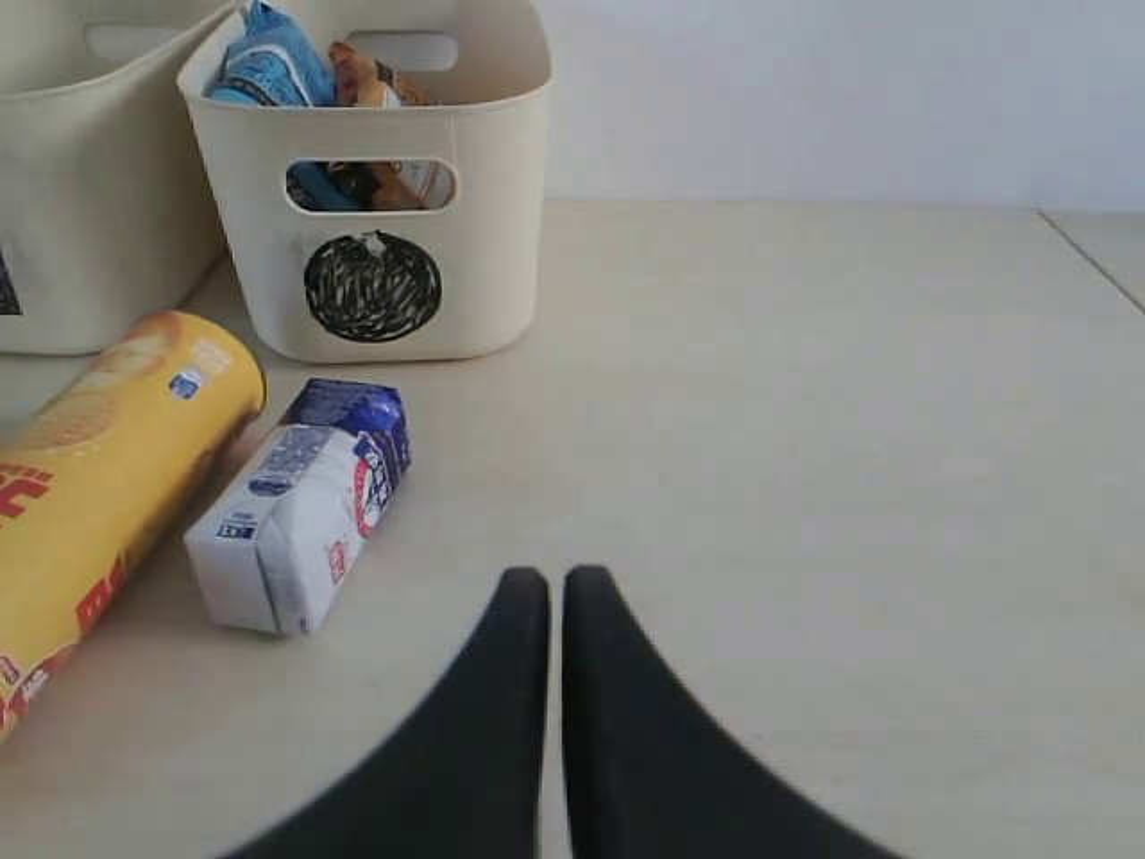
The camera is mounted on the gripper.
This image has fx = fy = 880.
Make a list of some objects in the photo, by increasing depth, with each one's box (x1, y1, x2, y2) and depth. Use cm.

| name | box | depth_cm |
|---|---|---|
| white blue carton | [184, 379, 411, 635] | 30.7 |
| white plastic basket | [179, 0, 551, 363] | 44.3 |
| white plastic basket | [0, 0, 231, 354] | 44.5 |
| blue snack bag | [208, 0, 361, 211] | 46.8 |
| brown snack bag | [329, 41, 454, 211] | 52.3 |

